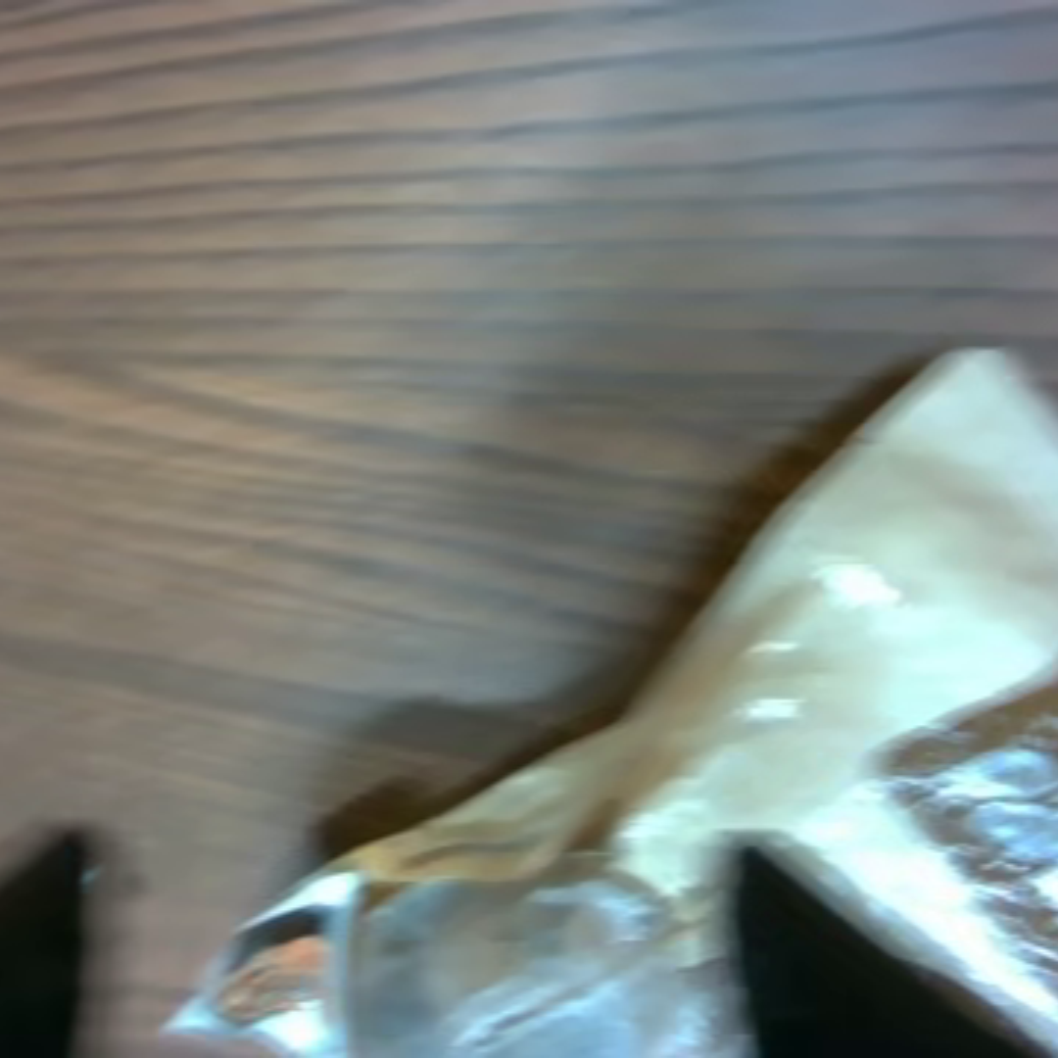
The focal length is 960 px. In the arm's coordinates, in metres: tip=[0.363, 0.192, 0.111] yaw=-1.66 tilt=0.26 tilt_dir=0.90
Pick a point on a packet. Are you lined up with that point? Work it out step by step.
Packet: pixel (953, 703)
Going straight down, the gripper lands at: (555, 536)
Error right in the image ≈ 0.076 m
Error up in the image ≈ -0.019 m
Image right, in the arm's axes = (cos(yaw), sin(yaw)) = (cos(-1.66), sin(-1.66)) = (-0.089, -0.996)
Image up, in the arm's axes = (-sin(yaw), cos(yaw)) = (0.996, -0.089)
Move = error right × image right + error up × image up = 0.076 × (-0.089, -0.996) + (-0.019) × (0.996, -0.089) = (-0.026, -0.074) m
New position = tip + move = (0.363, 0.192) + (-0.026, -0.074) = (0.337, 0.118) m
Distance to move = √((-0.026)² + (-0.074)²) = 0.078 m
Lined up (within 0.02 m)? 0.078 ≥ 0.02, so no
